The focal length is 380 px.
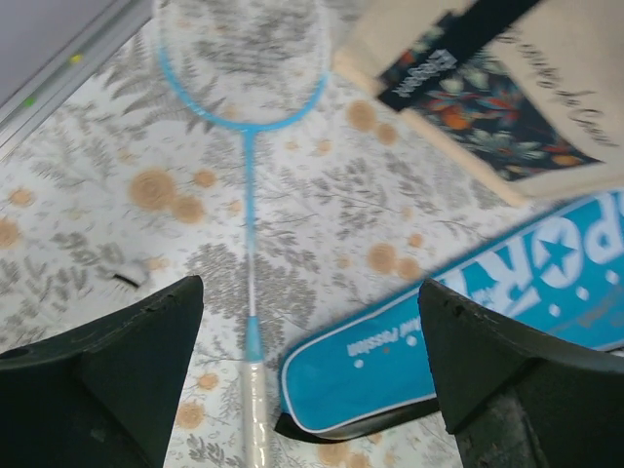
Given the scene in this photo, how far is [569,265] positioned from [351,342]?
372 millimetres

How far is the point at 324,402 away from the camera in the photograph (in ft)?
1.405

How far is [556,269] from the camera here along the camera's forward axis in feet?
1.829

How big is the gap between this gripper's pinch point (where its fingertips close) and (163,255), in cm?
29.7

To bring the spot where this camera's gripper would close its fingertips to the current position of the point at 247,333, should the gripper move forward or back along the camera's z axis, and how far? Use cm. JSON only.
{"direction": "forward", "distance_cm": 26.3}

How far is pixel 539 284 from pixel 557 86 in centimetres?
31.1

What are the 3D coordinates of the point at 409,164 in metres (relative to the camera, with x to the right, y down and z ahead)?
(0.125, -0.096, 0.498)

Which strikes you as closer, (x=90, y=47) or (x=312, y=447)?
(x=90, y=47)

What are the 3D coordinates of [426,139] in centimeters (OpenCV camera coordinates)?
(15.1, -13.1, 50.7)

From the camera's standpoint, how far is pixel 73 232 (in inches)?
14.81

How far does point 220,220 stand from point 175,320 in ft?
1.016

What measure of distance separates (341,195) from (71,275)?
0.304 meters

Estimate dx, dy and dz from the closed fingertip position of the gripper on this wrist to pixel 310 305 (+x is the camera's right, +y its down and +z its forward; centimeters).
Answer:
(-0.2, 6.1, 30.1)

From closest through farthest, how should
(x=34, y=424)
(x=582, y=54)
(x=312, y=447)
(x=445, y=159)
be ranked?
(x=34, y=424) < (x=582, y=54) < (x=312, y=447) < (x=445, y=159)

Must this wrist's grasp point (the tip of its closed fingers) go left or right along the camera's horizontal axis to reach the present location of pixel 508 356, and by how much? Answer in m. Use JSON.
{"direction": "right", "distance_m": 0.043}

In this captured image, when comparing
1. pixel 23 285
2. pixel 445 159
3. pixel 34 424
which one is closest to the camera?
pixel 34 424

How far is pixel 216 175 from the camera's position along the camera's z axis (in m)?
0.421

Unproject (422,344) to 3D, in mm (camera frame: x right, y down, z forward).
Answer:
(139, 136, 482)

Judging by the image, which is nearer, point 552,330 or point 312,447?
point 312,447

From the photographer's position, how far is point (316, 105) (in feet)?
1.510

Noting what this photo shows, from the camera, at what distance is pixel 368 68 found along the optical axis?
44.9 centimetres

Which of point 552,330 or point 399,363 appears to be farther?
point 552,330

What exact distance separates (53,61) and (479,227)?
543 mm

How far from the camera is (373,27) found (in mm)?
398

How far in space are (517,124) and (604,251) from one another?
0.339 metres

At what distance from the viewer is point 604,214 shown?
584 mm

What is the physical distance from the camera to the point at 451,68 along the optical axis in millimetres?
380
